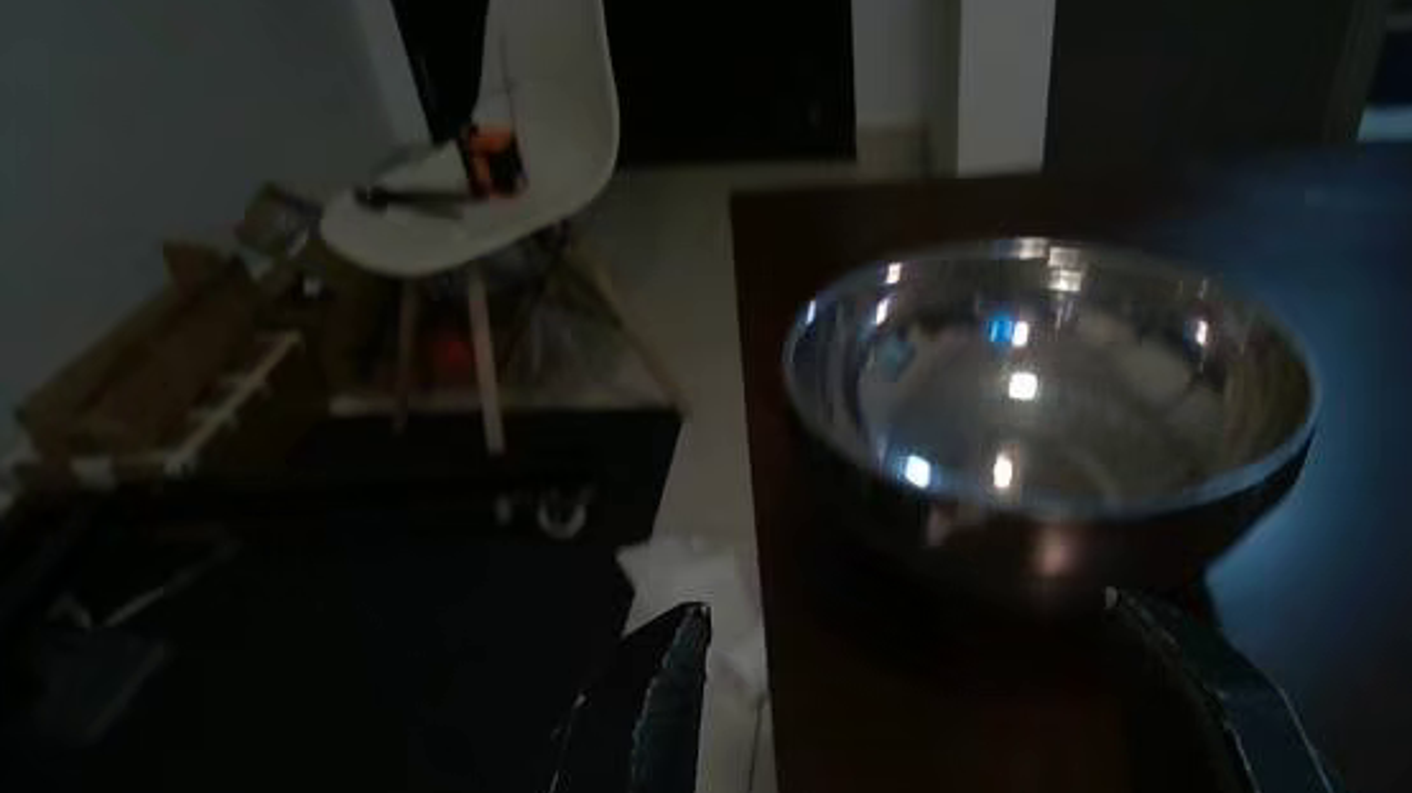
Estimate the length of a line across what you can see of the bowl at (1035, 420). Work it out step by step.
Physical size ~ 15.4 cm
Opposite edges: (786, 379), (1302, 465)
Apparent size = sqrt((1302 - 786)**2 + (465 - 379)**2) = 523 px
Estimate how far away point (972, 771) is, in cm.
29.2
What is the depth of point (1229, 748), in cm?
7.8
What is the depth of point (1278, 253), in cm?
52.3
